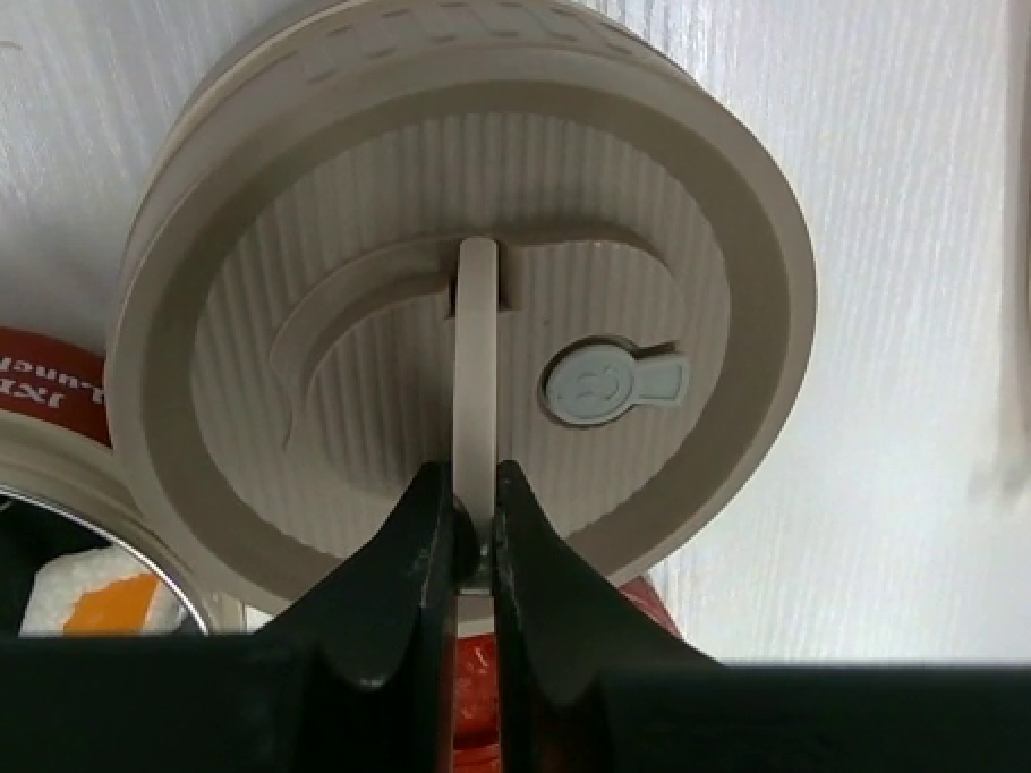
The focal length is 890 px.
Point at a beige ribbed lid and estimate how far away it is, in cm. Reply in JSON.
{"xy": [411, 119], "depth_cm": 12.2}
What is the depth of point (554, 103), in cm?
12.3
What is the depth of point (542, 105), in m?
0.123
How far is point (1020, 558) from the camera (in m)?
0.295
